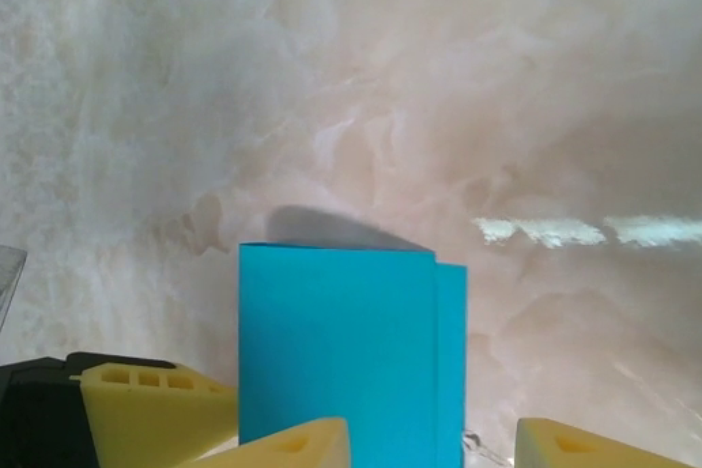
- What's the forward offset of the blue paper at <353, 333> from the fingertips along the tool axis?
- roughly 2.5in
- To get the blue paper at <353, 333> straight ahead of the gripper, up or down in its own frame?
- down
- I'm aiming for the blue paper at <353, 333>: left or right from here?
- left
